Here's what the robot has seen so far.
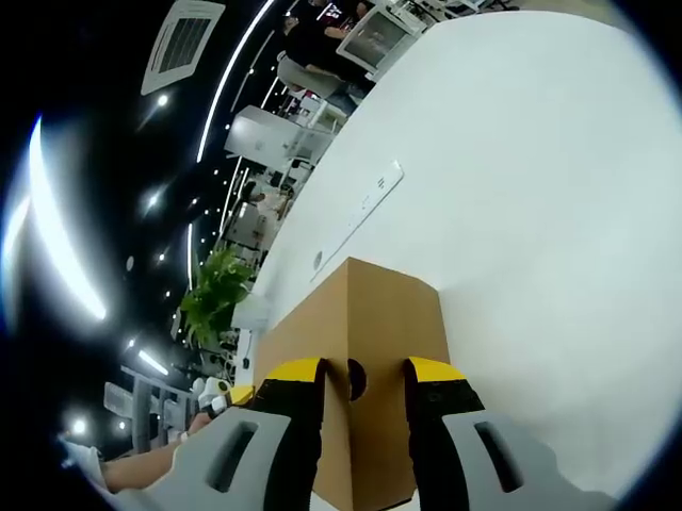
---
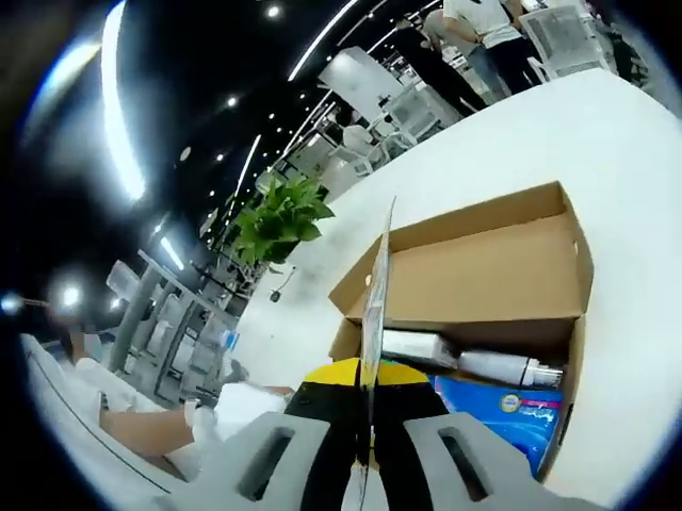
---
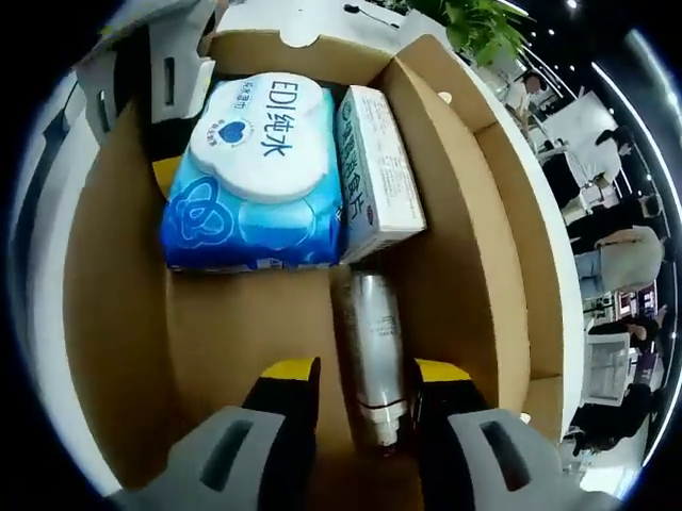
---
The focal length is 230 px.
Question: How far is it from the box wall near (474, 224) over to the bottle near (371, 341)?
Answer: 8 cm

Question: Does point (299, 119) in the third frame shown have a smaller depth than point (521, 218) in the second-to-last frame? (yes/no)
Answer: yes

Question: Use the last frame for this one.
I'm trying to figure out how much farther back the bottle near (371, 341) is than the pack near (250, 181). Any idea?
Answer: 3 cm

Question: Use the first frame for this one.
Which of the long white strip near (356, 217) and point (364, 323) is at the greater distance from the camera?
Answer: the long white strip near (356, 217)

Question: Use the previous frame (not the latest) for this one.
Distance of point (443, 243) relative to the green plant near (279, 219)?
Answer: 49 cm

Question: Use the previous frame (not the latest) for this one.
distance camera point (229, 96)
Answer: 254 cm

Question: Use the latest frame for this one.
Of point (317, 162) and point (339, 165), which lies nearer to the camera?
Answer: point (317, 162)

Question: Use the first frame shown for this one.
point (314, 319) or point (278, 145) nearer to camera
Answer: point (314, 319)

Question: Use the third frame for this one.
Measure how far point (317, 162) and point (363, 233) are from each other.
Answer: 4 cm

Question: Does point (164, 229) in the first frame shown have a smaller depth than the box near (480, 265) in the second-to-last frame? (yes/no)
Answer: no

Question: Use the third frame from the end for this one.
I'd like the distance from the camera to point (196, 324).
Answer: 60 cm

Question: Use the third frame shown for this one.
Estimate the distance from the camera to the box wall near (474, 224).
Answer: 9 cm

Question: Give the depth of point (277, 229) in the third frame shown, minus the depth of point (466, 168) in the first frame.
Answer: -10 cm

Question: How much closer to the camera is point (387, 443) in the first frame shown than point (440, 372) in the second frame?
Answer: 16 cm

